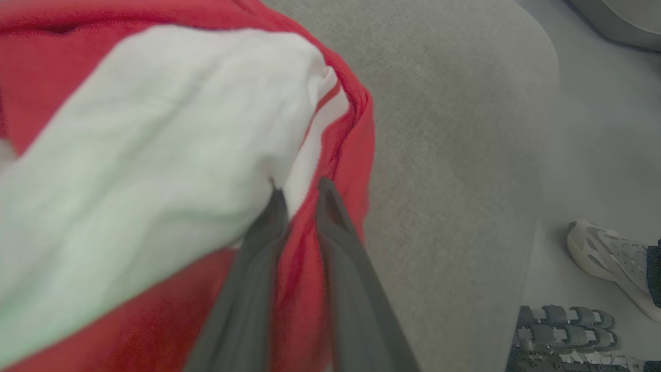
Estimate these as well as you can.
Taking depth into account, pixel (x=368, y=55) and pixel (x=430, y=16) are 0.101 meters apart.
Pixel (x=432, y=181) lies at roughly 0.169 meters from the camera.
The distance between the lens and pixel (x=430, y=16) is 0.254 meters.
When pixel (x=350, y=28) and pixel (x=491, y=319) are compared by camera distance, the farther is pixel (x=350, y=28).
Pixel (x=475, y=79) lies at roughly 0.226 meters from the camera.
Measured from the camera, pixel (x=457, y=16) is 0.265 meters away.
